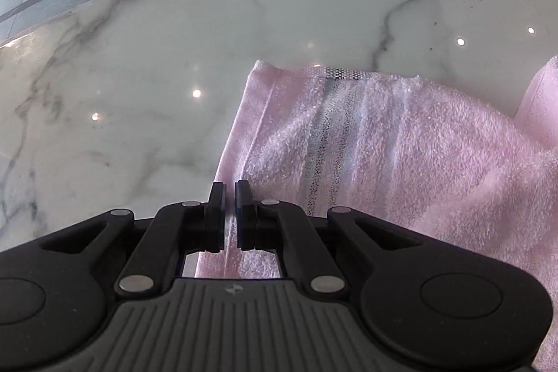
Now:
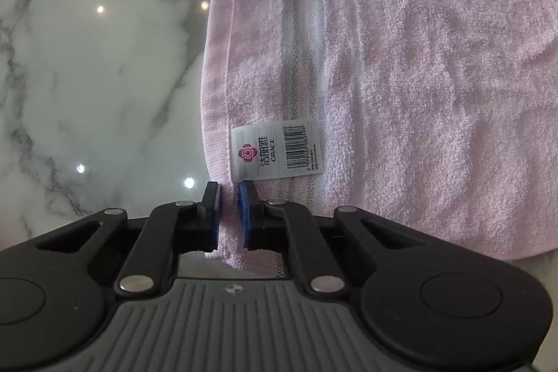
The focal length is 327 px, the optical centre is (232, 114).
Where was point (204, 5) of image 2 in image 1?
hidden
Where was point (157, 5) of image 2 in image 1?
hidden
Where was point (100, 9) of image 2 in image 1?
hidden
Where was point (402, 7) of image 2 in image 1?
hidden
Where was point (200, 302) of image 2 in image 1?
on the gripper
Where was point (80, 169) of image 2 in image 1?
out of view
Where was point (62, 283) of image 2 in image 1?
on the gripper
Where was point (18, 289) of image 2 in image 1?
on the gripper
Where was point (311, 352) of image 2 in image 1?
on the gripper
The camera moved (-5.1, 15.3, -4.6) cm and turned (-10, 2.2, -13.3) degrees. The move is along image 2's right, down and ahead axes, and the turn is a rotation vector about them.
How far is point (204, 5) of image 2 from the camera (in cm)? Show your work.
In image 1: hidden, so can't triangulate
Estimated depth ≈ 18.9 cm
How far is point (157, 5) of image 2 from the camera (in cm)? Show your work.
In image 1: hidden, so can't triangulate
Estimated depth ≈ 19.3 cm
